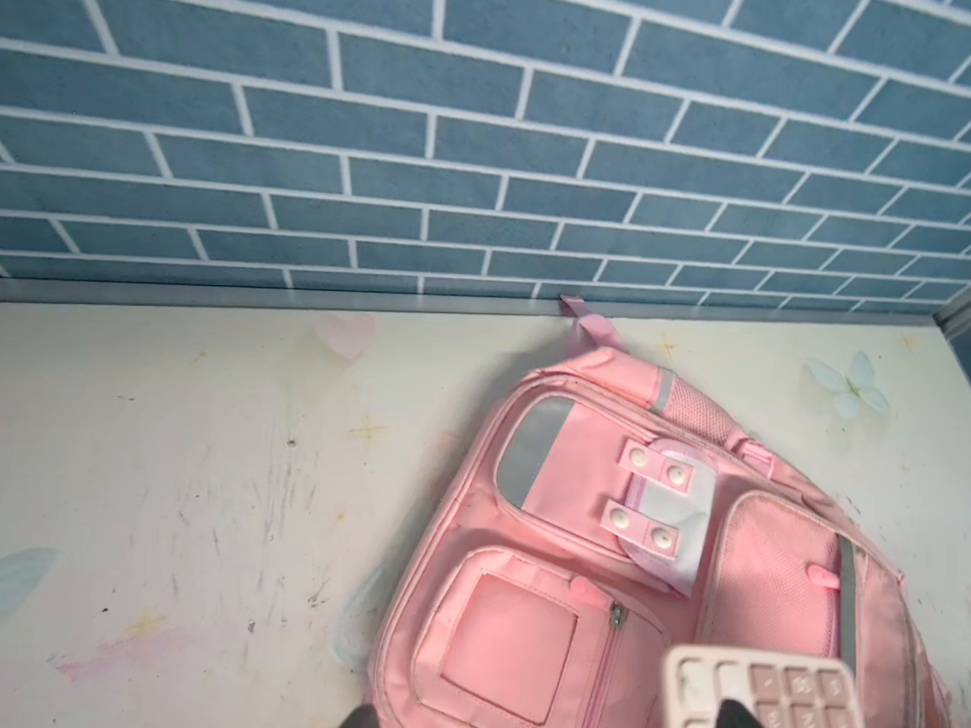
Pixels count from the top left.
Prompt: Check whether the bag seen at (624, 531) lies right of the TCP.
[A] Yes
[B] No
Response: [A] Yes

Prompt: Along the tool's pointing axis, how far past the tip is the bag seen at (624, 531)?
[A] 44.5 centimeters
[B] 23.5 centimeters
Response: [B] 23.5 centimeters

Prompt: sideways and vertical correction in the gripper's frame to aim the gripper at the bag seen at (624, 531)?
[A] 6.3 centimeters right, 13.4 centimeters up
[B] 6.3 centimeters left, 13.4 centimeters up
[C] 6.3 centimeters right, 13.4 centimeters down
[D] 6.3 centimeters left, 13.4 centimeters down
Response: [C] 6.3 centimeters right, 13.4 centimeters down

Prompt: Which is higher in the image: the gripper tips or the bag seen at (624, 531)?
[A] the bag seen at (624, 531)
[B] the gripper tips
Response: [A] the bag seen at (624, 531)

